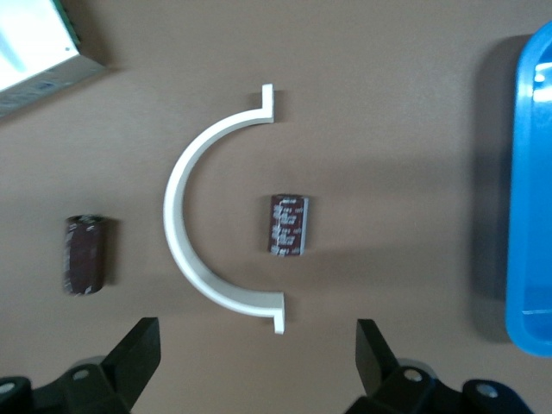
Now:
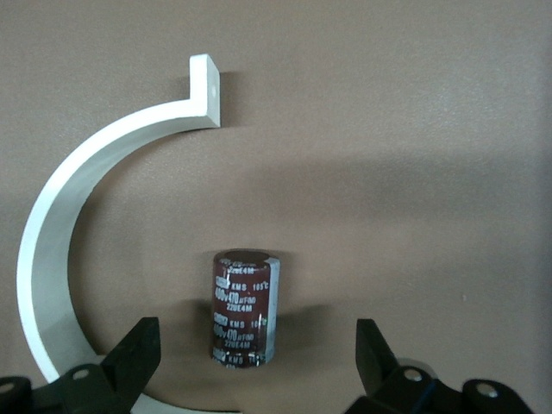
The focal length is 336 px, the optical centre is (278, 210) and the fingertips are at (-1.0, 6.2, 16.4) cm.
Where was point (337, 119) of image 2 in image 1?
[341, 118]
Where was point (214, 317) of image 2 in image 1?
[272, 229]
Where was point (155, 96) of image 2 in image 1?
[236, 104]
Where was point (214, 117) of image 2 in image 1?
[272, 118]
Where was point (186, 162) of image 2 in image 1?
[253, 142]
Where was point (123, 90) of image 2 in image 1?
[217, 100]
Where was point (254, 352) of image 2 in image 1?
[294, 248]
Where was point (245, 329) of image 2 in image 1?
[290, 233]
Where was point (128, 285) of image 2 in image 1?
[218, 214]
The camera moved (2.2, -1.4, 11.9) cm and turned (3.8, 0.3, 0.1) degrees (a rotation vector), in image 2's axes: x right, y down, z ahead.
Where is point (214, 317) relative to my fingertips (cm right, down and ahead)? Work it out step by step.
In image 1: (272, 229)
Lens distortion: small
Without the rotation = (272, 229) rotated by (-3.8, -0.3, -0.1) degrees = (270, 251)
Disparity in y = 251 - 317 = -66 px
Pixels from centre = 251 - 210 = 41 px
Depth = (focal length * move down - pixels from centre * move ahead) / disparity = (336 * (-1.4) - 41 * 11.9) / (-66) = (-470.4 - 487.9) / (-66) = -958.3 / (-66) = 14.5 cm
Right of the camera = (x - centre x) * depth / focal length = (214 - 278) * 14.5 / 336 = -2.8 cm
Down from the camera = (y - centre y) * depth / focal length = (317 - 210) * 14.5 / 336 = 4.6 cm
From the fingertips = (right, down, depth) - fingertips = (-2.8, 4.6, 14.5) - (-1.0, 6.2, 16.4) = (-1.8, -1.6, -1.9) cm
Is that point where the fingertips would close? maybe
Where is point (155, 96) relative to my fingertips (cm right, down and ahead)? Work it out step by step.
In image 1: (236, 104)
Lens distortion: small
Without the rotation = (236, 104) rotated by (-3.8, -0.3, -0.1) degrees = (235, 128)
Disparity in x = 235 - 155 = 80 px
Pixels from centre = 235 - 278 = -43 px
Depth = (focal length * move right - pixels from centre * move ahead) / disparity = (336 * 2.2 - (-43) * 11.9) / 80 = (739.2 - (-511.7)) / 80 = 1250.9 / 80 = 15.6 cm
Right of the camera = (x - centre x) * depth / focal length = (155 - 278) * 15.6 / 336 = -5.7 cm
Down from the camera = (y - centre y) * depth / focal length = (96 - 210) * 15.6 / 336 = -5.3 cm
From the fingertips = (right, down, depth) - fingertips = (-5.7, -5.3, 15.6) - (-1.0, 6.2, 16.4) = (-4.7, -11.5, -0.8) cm
Is that point where the fingertips would close? no
